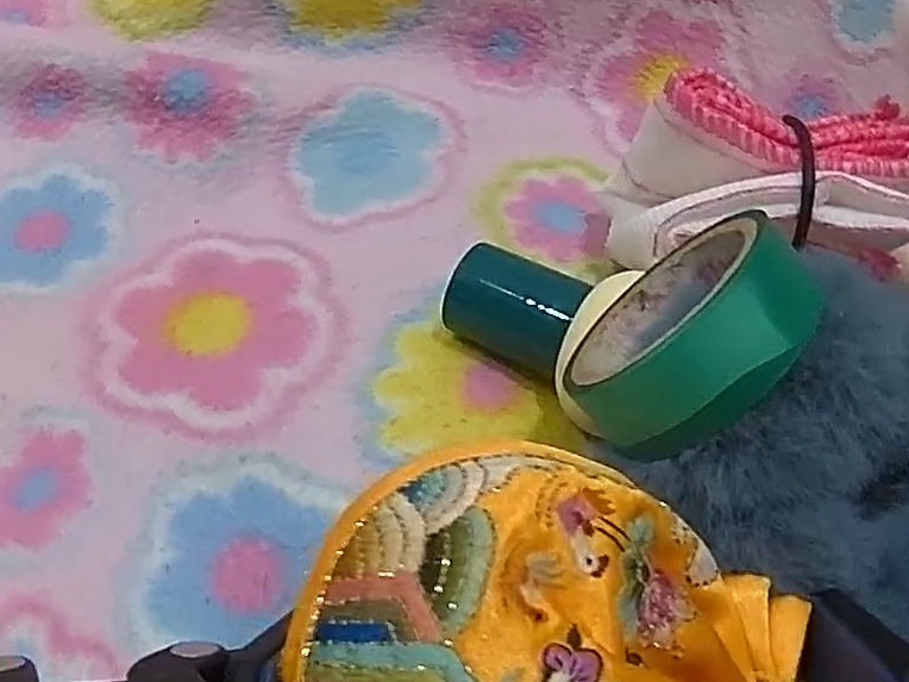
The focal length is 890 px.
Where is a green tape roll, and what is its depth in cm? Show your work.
Location: (687, 337)
Endpoints: (596, 432), (795, 253)
Size in the image = sqrt((795 - 596)^2 + (432 - 253)^2) = 268 px
Physical size: about 4.5 cm
Distance = focal length * physical size / size in the image = 890 * 4.5 / 268 = 14.9 cm
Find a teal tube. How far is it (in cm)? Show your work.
Location: (520, 307)
Endpoints: (489, 356), (530, 259)
Size in the image = sqrt((530 - 489)^2 + (356 - 259)^2) = 105 px
Physical size: about 2.4 cm
Distance = focal length * physical size / size in the image = 890 * 2.4 / 105 = 20.3 cm
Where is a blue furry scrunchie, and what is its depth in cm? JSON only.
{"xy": [865, 444], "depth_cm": 15.4}
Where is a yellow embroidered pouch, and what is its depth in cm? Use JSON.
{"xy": [532, 646], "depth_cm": 11.4}
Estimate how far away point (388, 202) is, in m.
0.242
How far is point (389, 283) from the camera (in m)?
0.222
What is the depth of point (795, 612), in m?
0.124
